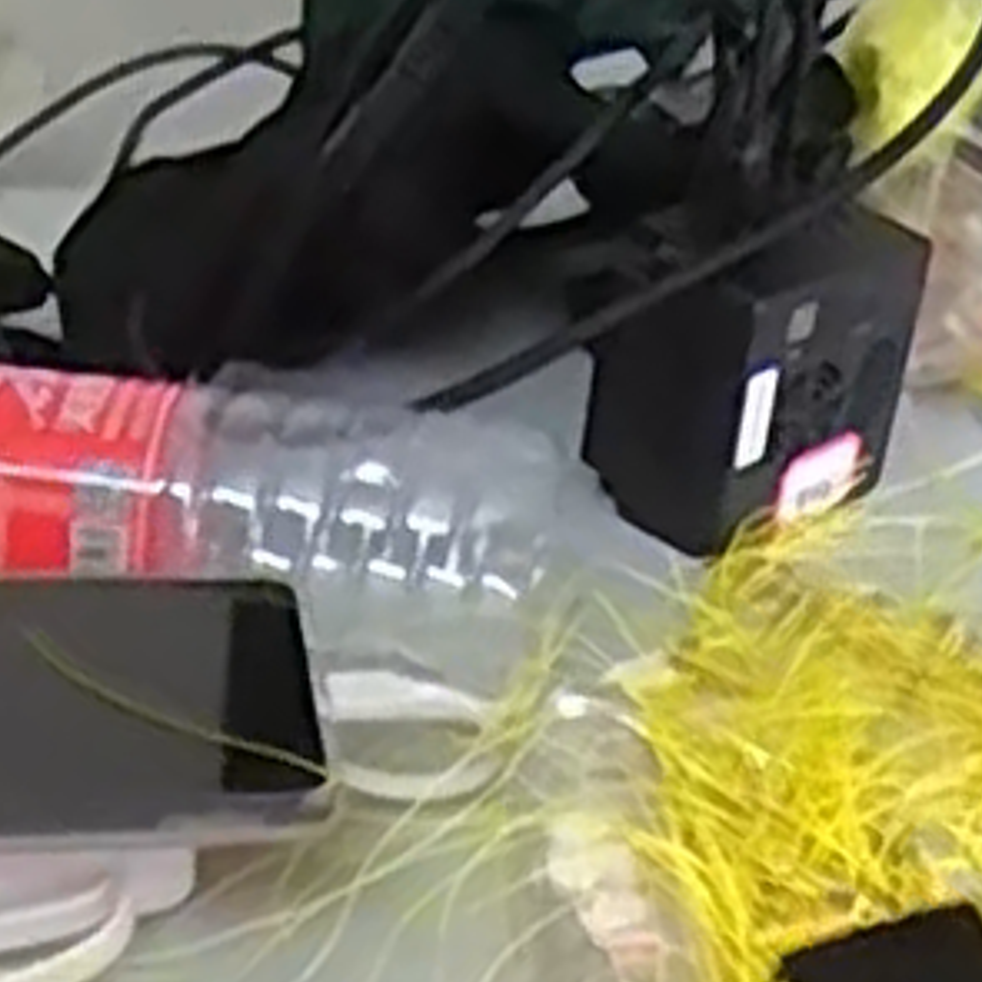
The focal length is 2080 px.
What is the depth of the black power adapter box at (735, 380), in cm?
53.5
